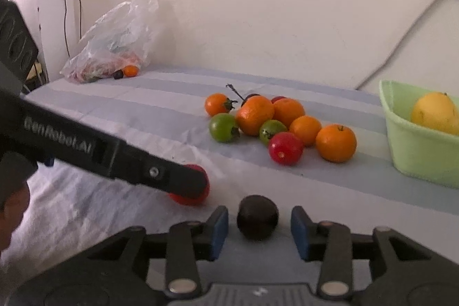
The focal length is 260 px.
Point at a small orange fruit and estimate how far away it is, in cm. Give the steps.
Position in the image: (336, 140)
Edges: (315, 143), (357, 143)
Apparent size = 357 - 315 = 42 px
True size ~ 3.7 cm
Distance from the camera = focal length * true size / apparent size = 260 * 3.7 / 42 = 22.9 cm
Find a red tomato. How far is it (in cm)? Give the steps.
Position in the image: (286, 148)
Edges: (270, 140), (301, 156)
Apparent size = sqrt((301 - 270)**2 + (156 - 140)**2) = 35 px
True size ~ 2.9 cm
Distance from the camera = focal length * true size / apparent size = 260 * 2.9 / 35 = 21.5 cm
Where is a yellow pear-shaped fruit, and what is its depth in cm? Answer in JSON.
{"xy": [434, 110], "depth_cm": 22.4}
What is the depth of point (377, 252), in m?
0.08
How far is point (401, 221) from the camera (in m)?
0.16
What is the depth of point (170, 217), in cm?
17.1
